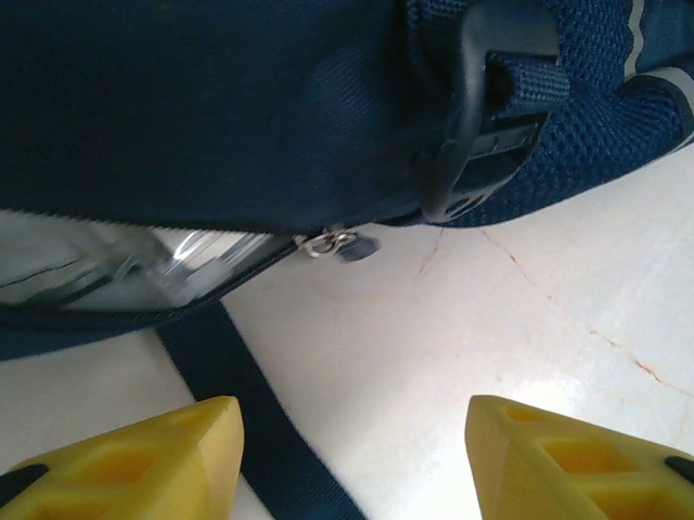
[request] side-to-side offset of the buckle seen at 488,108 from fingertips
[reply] right by 21 millimeters
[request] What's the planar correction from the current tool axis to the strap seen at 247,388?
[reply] left by 38 millimeters; down by 36 millimeters
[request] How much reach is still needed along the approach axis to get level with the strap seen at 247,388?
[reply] roughly 49 millimeters
